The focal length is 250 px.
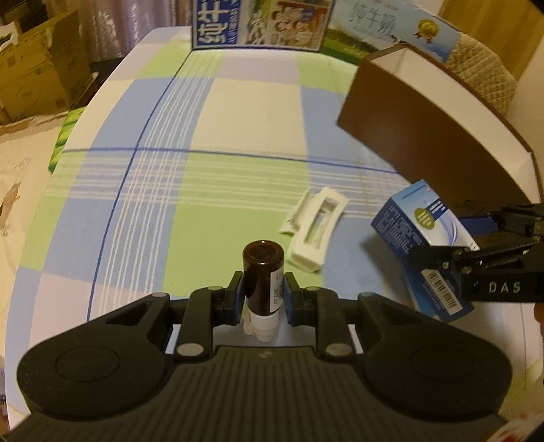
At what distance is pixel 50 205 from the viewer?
0.737 ft

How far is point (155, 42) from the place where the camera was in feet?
1.407

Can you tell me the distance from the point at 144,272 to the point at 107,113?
26.9 centimetres

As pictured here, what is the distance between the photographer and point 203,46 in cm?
41.5

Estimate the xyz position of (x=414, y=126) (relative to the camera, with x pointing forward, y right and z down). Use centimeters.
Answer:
(26.7, 18.0, -11.8)

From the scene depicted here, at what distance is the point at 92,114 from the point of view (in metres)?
0.303

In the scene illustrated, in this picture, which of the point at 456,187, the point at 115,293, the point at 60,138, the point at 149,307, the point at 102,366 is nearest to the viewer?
the point at 102,366

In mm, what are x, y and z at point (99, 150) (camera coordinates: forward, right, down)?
(274, -230, -94)

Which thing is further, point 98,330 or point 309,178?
point 309,178

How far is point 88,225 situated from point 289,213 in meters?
0.224

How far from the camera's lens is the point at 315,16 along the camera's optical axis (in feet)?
1.296

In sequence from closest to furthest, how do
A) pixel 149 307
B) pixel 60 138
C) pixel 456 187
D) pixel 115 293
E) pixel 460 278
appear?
pixel 149 307 → pixel 460 278 → pixel 115 293 → pixel 456 187 → pixel 60 138

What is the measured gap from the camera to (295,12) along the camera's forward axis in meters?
0.383

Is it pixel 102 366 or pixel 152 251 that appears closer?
pixel 102 366

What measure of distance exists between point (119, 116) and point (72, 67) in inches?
34.19

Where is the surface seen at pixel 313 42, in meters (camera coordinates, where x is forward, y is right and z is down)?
(0.457, 0.094, -0.394)

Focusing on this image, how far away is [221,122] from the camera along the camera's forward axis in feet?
1.066

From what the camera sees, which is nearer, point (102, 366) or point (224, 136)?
point (102, 366)

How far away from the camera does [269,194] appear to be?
281 millimetres

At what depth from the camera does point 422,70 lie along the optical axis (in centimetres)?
37.9

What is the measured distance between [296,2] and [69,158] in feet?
1.593

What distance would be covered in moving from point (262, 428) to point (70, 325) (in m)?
0.242

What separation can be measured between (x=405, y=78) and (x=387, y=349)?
55.3 centimetres
